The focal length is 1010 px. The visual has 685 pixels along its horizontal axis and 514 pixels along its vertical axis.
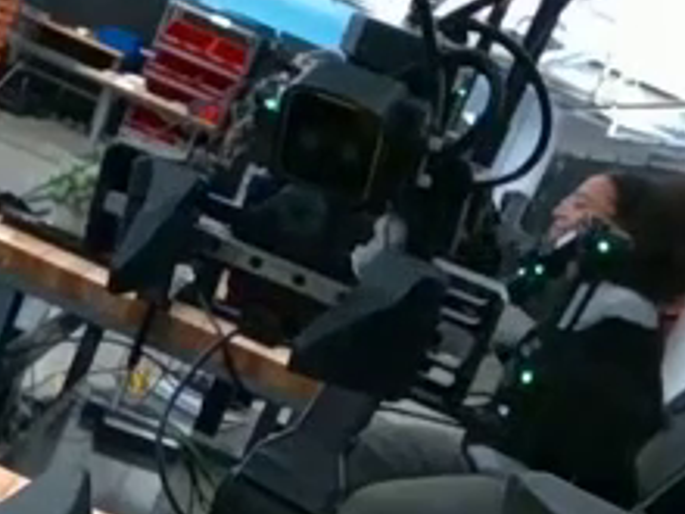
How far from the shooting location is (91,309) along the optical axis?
1.692 meters

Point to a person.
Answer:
(590,369)

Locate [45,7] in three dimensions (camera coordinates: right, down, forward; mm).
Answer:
(-1681, -1395, 5626)

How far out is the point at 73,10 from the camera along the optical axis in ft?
18.411

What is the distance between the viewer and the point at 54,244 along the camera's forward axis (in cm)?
181.7

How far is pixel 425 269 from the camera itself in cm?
43.6

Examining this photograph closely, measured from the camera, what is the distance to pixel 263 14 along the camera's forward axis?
551.1 centimetres

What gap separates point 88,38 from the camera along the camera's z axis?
5.521 meters

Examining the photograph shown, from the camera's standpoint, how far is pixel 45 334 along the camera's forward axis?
7.383ft

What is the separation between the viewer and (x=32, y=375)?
257.9 centimetres

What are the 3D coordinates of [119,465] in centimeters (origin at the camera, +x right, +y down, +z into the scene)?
(-62.8, 58.4, 274.2)
